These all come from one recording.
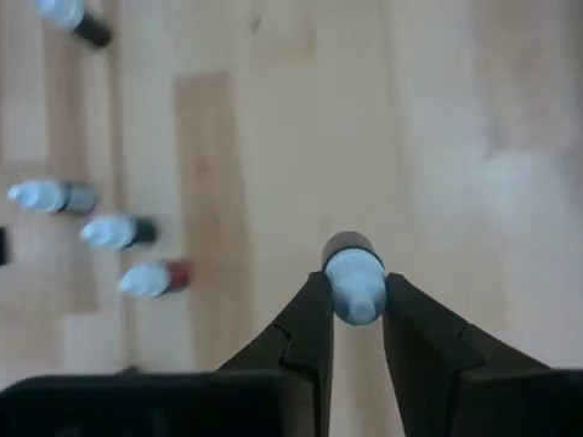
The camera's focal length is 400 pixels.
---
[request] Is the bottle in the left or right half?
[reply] left
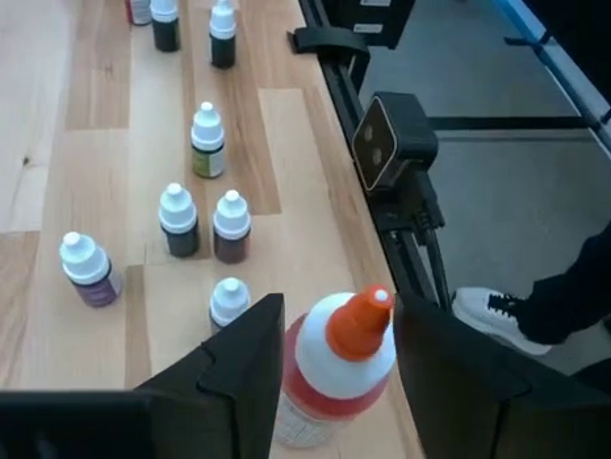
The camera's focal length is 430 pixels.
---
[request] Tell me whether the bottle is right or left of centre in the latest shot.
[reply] left
